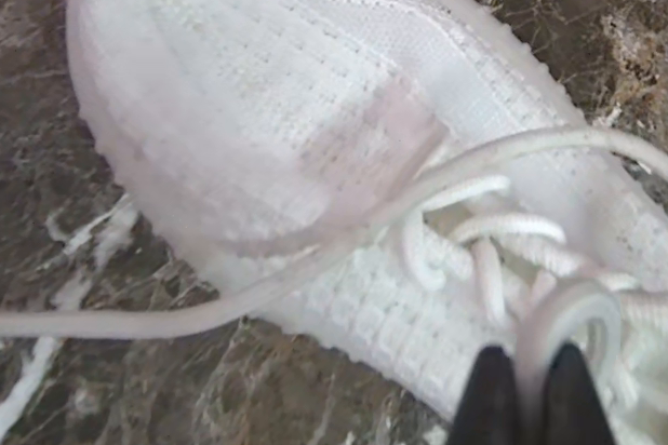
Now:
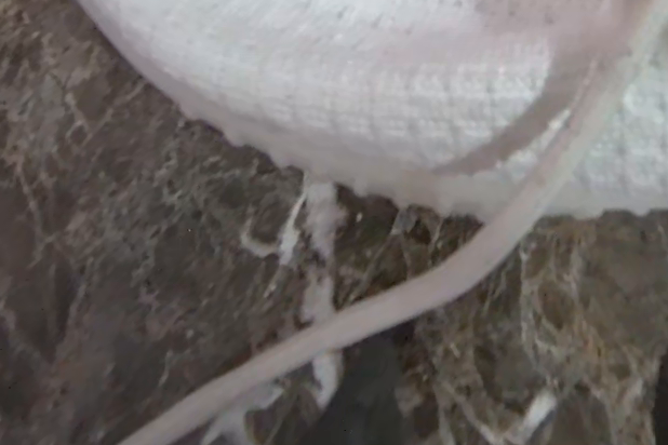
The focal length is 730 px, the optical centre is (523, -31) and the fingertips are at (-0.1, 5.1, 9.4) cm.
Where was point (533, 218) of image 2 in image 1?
[254, 308]
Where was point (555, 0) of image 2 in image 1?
[349, 178]
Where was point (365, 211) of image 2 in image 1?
[146, 248]
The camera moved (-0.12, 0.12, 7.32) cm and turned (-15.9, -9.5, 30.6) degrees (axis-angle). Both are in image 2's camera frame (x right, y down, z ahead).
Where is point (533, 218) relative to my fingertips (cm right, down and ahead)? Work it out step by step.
Same point in image 1: (254, 308)
Lens distortion: small, but non-square pixels can throw off triangulation
Depth by eye ≈ 10.5 cm
Right of the camera ≈ 0.1 cm
Down from the camera ≈ 3.3 cm
Offset = (right, down, depth) - fingertips = (0.1, 3.3, 10.5) - (-0.1, 5.1, 9.4) = (0.2, -1.8, 1.1) cm
Between the fingers? no
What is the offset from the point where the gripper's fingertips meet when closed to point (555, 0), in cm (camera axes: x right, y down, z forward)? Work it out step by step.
Same point in image 1: (349, 178)
Lens distortion: small, but non-square pixels can throw off triangulation
Depth by eye ≈ 10.8 cm
Right of the camera = (x - centre x) · depth / focal length = (555 - 523) · 10.8 / 730 = 0.5 cm
Down from the camera = (y - centre y) · depth / focal length = (0 - (-31)) · 10.8 / 730 = 0.5 cm
Offset = (right, down, depth) - fingertips = (0.5, 0.5, 10.8) - (-0.1, 5.1, 9.4) = (0.6, -4.6, 1.4) cm
Between the fingers? no
